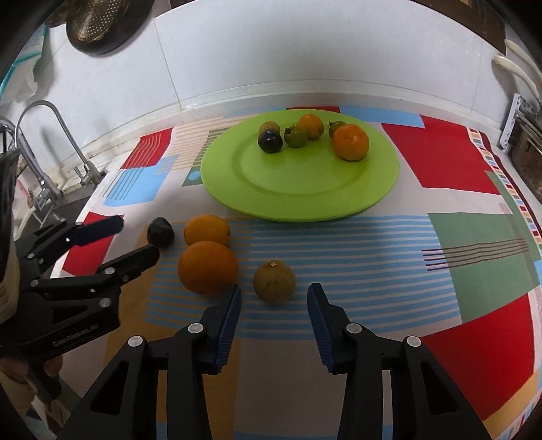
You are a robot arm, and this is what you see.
If something moved straight from the lens to each object at the same pace, which trip, to the brownish-green fruit at (274,281) or the dark plum at (270,141), would be quicker?

The brownish-green fruit

With one ping from a sonar on the camera, would it pick up the echo off the dark plum at (270,141) after the one off the brownish-green fruit at (274,281)?

Yes

